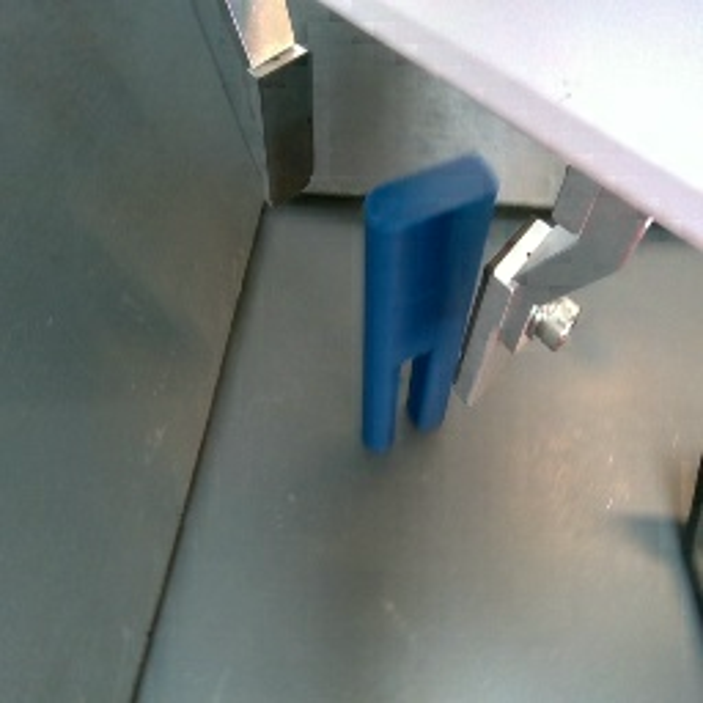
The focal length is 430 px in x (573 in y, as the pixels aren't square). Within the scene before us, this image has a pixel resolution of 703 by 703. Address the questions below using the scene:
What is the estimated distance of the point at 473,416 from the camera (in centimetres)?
20.5

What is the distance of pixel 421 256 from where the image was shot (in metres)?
0.127

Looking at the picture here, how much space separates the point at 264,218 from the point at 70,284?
0.128 metres

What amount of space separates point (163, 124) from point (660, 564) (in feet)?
0.893

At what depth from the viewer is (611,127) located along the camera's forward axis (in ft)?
0.205

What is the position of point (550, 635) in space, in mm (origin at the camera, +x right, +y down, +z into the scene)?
(79, 80, 161)

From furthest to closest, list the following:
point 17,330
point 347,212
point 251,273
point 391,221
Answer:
point 347,212
point 251,273
point 17,330
point 391,221

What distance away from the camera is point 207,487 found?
0.192 m

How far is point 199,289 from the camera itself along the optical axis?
0.212m

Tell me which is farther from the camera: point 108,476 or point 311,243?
point 311,243

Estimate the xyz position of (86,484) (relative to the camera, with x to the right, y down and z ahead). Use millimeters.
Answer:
(-93, 35, 154)

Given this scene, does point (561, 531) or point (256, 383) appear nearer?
point (561, 531)

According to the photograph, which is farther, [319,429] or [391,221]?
[319,429]

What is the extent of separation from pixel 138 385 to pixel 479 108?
0.705ft

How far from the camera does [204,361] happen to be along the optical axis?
20.4 cm

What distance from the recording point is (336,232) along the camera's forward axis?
0.865 feet

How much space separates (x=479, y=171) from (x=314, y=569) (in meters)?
0.128

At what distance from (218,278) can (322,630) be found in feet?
0.447

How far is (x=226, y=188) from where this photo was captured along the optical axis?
0.243m

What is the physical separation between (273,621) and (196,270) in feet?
0.419

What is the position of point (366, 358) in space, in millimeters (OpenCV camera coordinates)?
(9, 1, 159)

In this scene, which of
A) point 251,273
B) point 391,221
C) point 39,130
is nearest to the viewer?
point 391,221

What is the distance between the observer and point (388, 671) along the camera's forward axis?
0.517 ft
